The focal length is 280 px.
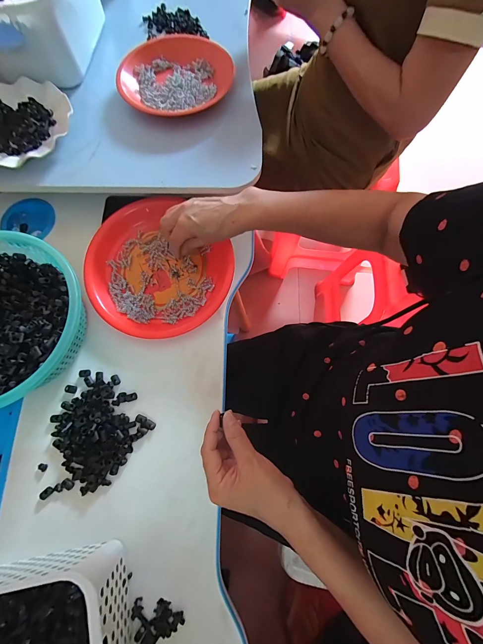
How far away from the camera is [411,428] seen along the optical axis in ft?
0.735

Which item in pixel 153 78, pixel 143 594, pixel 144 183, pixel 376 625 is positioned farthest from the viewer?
pixel 153 78

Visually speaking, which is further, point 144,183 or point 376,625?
point 144,183

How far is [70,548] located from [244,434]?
0.277m

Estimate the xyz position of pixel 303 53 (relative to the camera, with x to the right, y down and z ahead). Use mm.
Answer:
(239, -1030, 1086)

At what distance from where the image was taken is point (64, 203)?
0.510 m

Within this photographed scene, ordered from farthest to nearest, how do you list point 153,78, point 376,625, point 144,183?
point 153,78 → point 144,183 → point 376,625

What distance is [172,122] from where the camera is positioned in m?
0.457

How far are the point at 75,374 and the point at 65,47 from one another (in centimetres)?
54.5

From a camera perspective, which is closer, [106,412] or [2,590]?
[2,590]

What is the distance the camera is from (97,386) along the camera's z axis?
415 millimetres

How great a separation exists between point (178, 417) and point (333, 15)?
670mm

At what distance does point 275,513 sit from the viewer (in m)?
0.281

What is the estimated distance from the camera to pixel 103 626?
27.9 centimetres

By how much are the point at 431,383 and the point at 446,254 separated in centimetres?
12.4

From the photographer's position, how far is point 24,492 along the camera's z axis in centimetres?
39.1

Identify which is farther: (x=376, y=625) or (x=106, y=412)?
(x=106, y=412)

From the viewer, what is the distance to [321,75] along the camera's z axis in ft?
1.763

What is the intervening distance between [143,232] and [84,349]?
0.212 metres

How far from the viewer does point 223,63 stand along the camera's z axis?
50.6 cm

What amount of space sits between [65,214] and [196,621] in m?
0.639

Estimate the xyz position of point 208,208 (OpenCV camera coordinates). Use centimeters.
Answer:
(-4.5, -15.3, 38.1)

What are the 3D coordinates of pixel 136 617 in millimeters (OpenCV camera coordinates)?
(-127, 359, 343)
